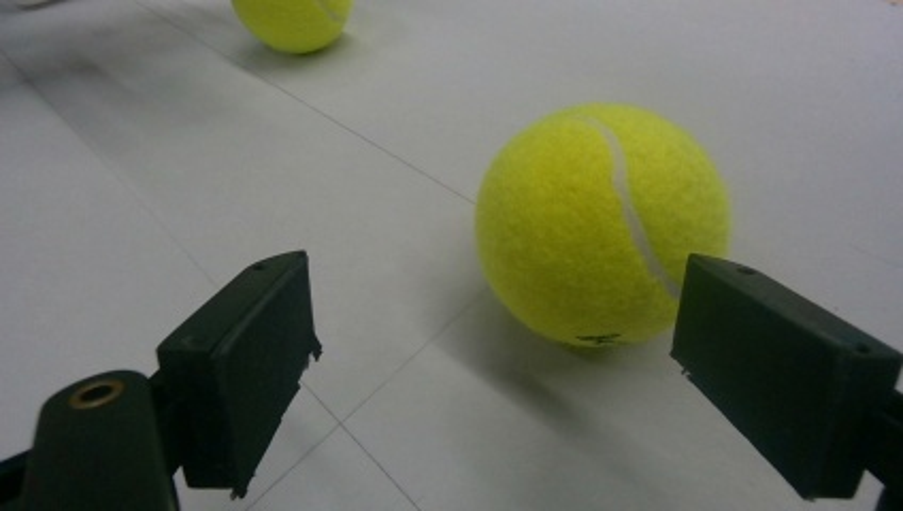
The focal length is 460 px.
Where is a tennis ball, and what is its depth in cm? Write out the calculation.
Pixel: (603, 196)
Edges: (524, 320), (670, 124)
Span in pixels = √((670 - 524)² + (320 - 124)²) = 244 px
Actual span ≈ 6.1 cm
Depth = focal length · actual span / span in pixels = 460 · 6.1 / 244 = 11.5 cm
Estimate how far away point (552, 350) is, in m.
0.144
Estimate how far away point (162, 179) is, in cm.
20.9
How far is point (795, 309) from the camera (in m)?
0.069
